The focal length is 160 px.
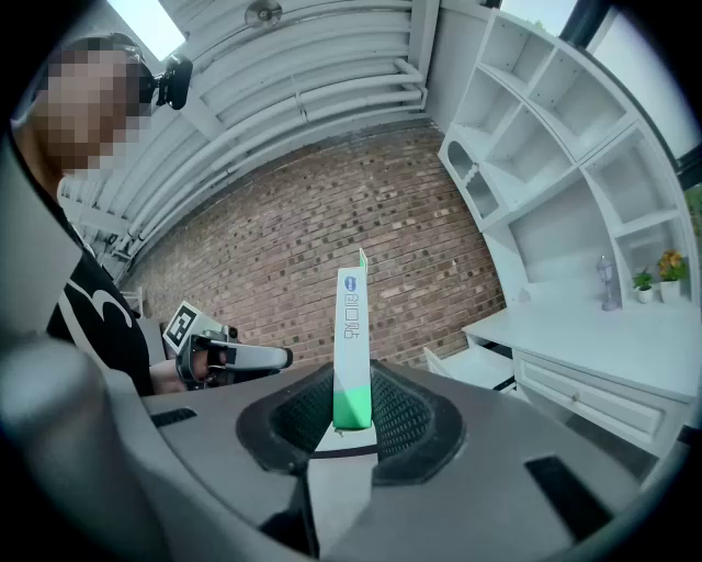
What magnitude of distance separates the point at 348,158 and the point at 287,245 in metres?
0.851

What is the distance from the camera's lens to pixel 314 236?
111.9 centimetres

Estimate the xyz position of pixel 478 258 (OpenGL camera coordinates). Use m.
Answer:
(0.872, 0.152, -0.981)

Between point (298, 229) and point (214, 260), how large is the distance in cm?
84.7

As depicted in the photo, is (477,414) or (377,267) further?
(377,267)

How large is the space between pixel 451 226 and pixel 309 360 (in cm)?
133.2

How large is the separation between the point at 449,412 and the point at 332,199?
1.278 metres

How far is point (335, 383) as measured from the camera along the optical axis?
95 millimetres

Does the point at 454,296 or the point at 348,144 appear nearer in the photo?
the point at 454,296

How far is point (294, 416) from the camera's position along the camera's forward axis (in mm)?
59

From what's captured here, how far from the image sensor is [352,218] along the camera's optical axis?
3.619 ft

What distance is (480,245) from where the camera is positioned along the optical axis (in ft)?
3.239

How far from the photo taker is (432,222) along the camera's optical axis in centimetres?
104.2

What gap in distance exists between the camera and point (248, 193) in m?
1.237

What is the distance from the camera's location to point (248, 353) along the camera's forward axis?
167mm

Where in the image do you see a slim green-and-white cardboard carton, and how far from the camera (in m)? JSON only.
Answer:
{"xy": [350, 329], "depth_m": 0.111}

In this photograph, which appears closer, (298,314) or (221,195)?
(298,314)

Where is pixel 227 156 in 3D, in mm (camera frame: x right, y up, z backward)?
(-1092, 1085, -1041)
